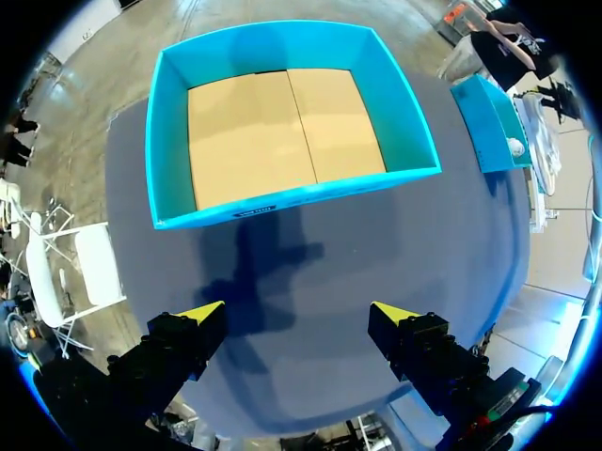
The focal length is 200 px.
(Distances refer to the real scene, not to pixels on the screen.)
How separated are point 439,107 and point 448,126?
62 mm

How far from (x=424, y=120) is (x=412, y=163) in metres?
0.075

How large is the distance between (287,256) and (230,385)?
0.338m

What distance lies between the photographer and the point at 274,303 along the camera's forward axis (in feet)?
1.103

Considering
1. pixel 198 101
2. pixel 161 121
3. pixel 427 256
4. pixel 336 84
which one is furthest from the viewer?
pixel 427 256

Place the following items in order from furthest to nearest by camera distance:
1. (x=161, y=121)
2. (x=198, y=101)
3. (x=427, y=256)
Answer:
(x=427, y=256) > (x=198, y=101) > (x=161, y=121)

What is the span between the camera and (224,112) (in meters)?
0.304

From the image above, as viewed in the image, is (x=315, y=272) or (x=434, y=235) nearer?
(x=315, y=272)

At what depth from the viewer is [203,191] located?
1.012ft

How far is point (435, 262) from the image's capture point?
38.5 centimetres

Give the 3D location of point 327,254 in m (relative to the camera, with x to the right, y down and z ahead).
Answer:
(0.050, 0.042, 0.346)

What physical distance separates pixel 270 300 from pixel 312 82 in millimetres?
434

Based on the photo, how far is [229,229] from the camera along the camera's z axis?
321 mm

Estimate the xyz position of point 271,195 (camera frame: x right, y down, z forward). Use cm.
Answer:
(-2.7, -3.3, 19.0)

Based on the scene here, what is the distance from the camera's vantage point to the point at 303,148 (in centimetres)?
33.0

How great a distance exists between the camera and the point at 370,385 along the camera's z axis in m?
0.378

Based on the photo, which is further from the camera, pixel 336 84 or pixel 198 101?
pixel 336 84

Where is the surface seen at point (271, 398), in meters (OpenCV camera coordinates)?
(-0.067, 0.403, 0.344)

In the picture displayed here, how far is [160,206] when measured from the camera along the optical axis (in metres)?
0.181

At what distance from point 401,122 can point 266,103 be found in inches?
9.54

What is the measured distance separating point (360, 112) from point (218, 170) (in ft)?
0.983

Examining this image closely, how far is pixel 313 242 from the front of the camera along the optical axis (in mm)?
342
